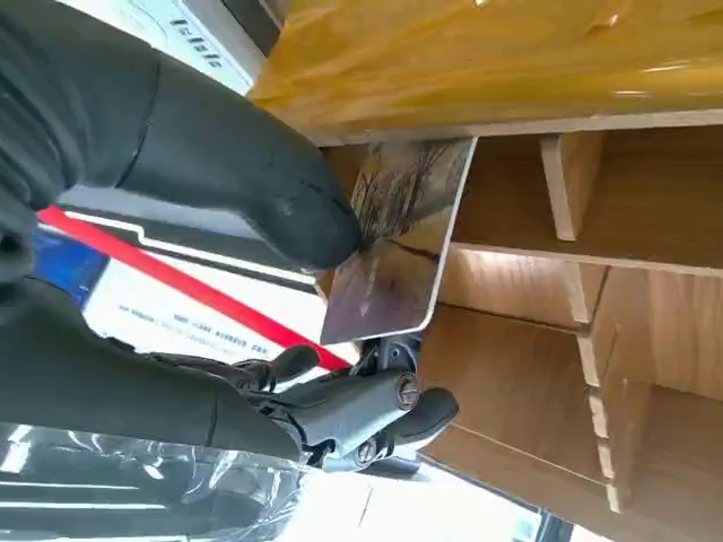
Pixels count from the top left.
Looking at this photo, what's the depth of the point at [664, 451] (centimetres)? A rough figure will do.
20 centimetres or so.
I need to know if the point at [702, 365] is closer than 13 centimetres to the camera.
no
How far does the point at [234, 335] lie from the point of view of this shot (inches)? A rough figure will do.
It's 144 inches away.
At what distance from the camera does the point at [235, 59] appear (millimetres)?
Its depth is about 184 millimetres.
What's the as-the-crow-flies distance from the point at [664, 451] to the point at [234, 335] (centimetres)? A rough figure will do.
The distance is about 365 centimetres.
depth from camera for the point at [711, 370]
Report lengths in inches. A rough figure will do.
Roughly 7 inches.
